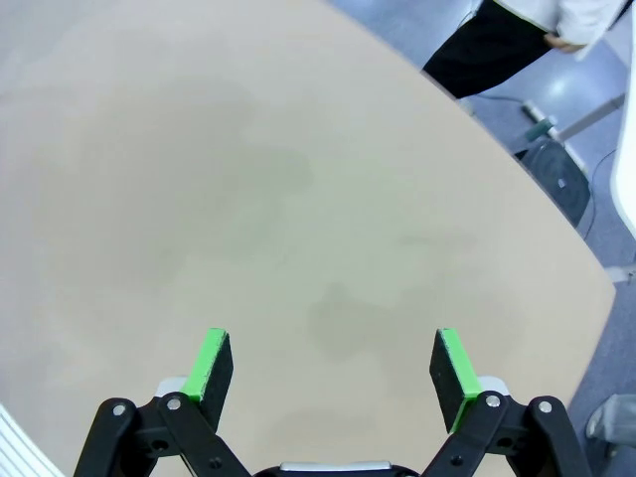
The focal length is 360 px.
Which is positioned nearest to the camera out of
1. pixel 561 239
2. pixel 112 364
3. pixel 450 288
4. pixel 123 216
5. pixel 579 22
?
pixel 112 364

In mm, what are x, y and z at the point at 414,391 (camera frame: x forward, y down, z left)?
(319, 138, -92)

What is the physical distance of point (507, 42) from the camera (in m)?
0.66

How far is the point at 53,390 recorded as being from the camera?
263mm

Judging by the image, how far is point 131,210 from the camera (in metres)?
0.31

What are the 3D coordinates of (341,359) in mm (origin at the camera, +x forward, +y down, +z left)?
(314, 101, -20)

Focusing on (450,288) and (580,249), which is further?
(580,249)

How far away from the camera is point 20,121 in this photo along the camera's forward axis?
29.8 centimetres

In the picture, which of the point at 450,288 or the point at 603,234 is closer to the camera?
the point at 450,288

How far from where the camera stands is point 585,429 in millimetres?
1280

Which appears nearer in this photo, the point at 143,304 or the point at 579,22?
the point at 143,304

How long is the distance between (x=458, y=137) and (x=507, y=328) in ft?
0.72

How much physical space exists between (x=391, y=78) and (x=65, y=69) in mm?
391

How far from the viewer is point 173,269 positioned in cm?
30.4

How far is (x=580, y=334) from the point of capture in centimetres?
36.4

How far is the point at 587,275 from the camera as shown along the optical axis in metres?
0.38

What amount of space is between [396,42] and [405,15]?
0.769ft

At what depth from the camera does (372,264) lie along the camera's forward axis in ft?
1.09

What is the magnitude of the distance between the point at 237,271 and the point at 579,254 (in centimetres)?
41.9

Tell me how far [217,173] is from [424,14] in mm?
1793

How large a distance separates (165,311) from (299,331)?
0.12 metres

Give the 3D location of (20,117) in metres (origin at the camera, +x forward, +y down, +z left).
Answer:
(0.299, -0.152, 0.352)

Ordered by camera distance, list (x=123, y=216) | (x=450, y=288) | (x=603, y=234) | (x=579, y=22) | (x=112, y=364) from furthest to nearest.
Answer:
(x=603, y=234), (x=579, y=22), (x=450, y=288), (x=123, y=216), (x=112, y=364)
